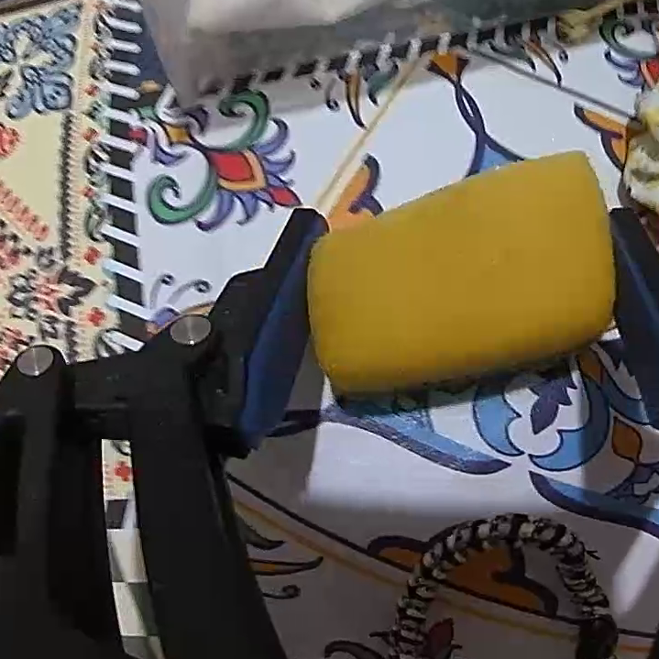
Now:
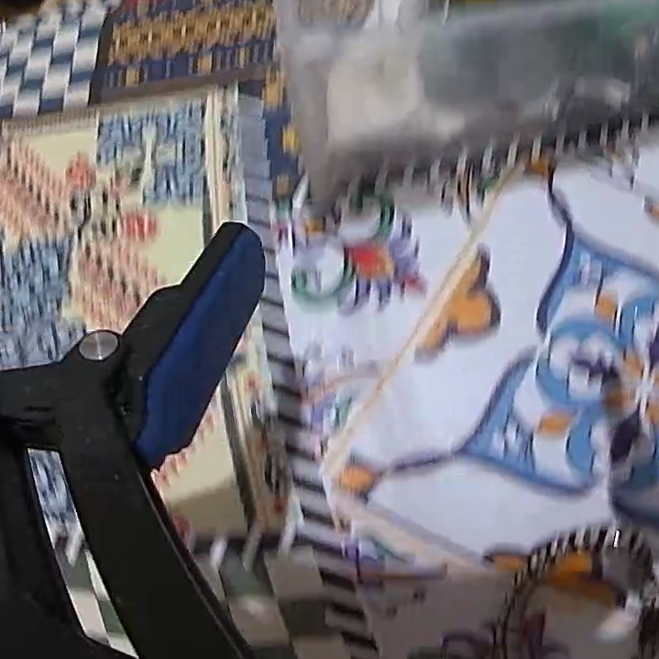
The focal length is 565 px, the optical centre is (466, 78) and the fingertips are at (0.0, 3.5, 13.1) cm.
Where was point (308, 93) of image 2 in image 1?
out of view
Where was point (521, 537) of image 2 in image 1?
[415, 527]
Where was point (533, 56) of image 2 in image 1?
out of view
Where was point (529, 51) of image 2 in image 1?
out of view
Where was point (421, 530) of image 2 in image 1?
[289, 512]
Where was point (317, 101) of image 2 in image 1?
out of view
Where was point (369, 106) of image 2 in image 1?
out of view
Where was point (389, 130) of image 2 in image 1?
[261, 4]
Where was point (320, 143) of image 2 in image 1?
[177, 19]
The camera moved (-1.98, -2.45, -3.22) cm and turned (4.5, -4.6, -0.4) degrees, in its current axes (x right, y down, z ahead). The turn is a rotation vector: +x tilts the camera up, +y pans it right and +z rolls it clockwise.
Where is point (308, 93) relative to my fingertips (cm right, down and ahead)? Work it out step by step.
In image 1: out of view, so can't triangulate
Estimated depth ≈ 15.2 cm
Right of the camera = (x − centre x) × depth ÷ focal length = (308 − 466) × 15.2 ÷ 565 = -4.3 cm
Down from the camera = (y − centre y) × depth ÷ focal length = (93 − 78) × 15.2 ÷ 565 = 0.4 cm
From the fingertips = (right, down, depth) − fingertips = (-4.3, 0.4, 15.2) − (0.0, 3.5, 13.1) = (-4.3, -3.1, 2.1) cm
Between the fingers? no
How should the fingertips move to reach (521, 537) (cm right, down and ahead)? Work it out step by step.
In image 1: (415, 527)
Lens distortion: too large to triangulate
Estimated depth ≈ 11.9 cm
Right of the camera ≈ 1.5 cm
Down from the camera ≈ 12.9 cm
From the fingertips = (right, down, depth) − fingertips = (1.5, 12.9, 11.9) − (0.0, 3.5, 13.1) = (1.5, 9.4, -1.2) cm
Between the fingers? no
